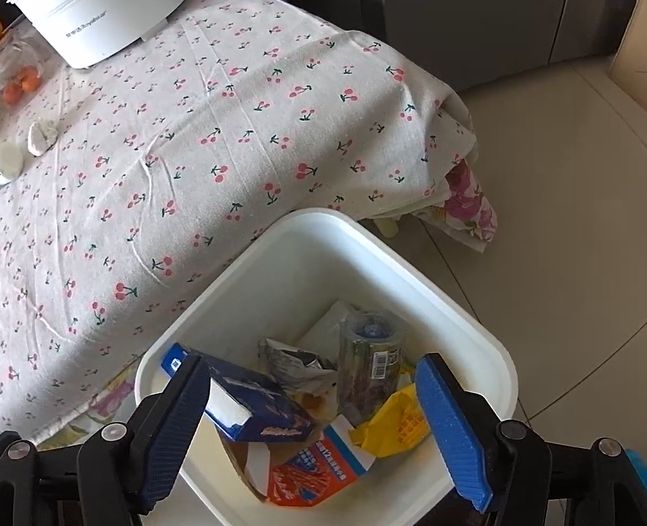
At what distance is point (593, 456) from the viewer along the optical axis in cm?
6.1

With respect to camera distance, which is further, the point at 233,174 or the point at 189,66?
the point at 189,66

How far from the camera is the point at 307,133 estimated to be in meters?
0.24

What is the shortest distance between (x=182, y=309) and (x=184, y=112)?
163 mm

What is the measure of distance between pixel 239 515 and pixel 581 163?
28.84 inches

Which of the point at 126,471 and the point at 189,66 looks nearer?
the point at 126,471

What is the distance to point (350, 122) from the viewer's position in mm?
243

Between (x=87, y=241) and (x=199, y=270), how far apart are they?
0.11 metres

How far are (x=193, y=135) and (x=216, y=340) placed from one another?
0.17 m

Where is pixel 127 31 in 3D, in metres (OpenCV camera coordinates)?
(-0.243, -0.292, 0.332)

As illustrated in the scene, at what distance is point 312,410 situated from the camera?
1.309ft

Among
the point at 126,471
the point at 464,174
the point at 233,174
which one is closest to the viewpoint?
the point at 126,471

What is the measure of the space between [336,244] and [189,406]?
0.21m

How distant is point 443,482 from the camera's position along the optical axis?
0.617ft

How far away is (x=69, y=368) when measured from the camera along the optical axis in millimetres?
222

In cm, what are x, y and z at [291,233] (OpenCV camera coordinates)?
(-2.4, -2.3, 27.8)

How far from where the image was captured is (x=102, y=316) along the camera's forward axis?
222 mm

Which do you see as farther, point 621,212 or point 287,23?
point 621,212

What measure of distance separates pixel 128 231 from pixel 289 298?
0.542 ft

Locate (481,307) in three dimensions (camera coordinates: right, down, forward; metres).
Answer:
(0.226, 0.064, 0.477)

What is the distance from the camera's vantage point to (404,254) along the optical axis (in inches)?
20.74

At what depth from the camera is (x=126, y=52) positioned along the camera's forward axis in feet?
1.19

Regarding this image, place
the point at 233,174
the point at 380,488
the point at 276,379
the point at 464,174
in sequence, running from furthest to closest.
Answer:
the point at 276,379
the point at 464,174
the point at 380,488
the point at 233,174
